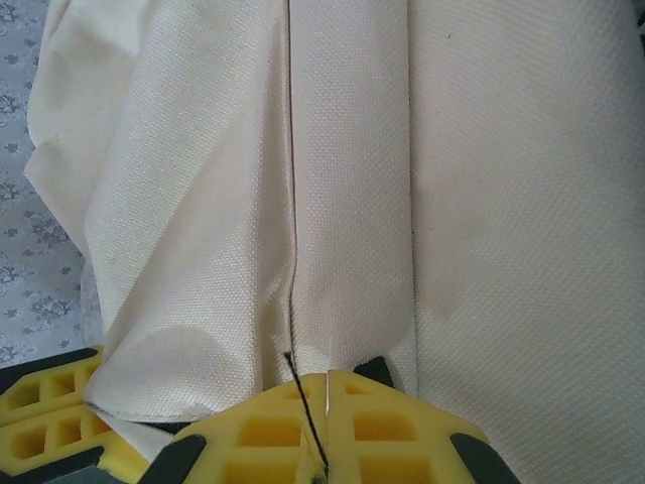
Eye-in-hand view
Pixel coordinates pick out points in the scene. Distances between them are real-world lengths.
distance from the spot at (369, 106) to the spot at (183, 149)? about 6.6cm
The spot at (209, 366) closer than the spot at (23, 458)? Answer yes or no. yes
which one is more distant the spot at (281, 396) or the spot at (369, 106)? the spot at (369, 106)
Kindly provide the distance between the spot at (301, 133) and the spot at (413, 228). about 4.1cm
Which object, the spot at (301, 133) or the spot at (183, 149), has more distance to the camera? the spot at (183, 149)
